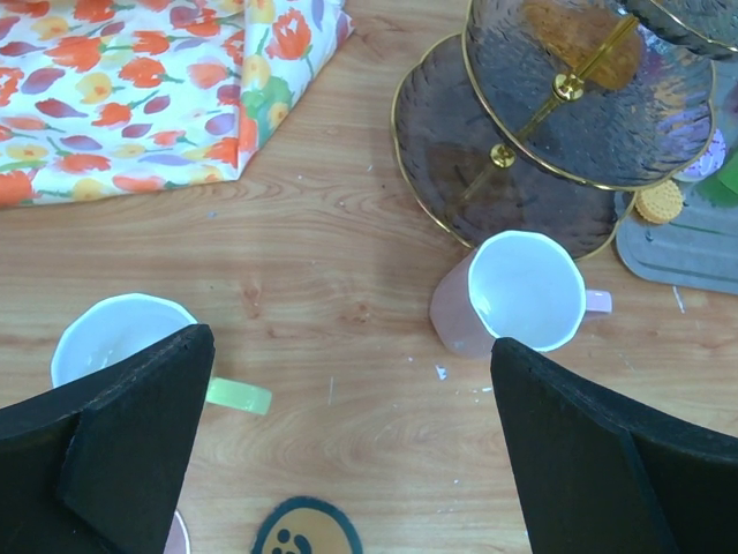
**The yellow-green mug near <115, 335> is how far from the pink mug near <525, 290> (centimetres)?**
That's roughly 28.6 centimetres.

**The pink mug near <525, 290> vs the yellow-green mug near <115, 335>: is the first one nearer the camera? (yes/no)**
No

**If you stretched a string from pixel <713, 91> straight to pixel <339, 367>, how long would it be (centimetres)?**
I get 34.4 centimetres.

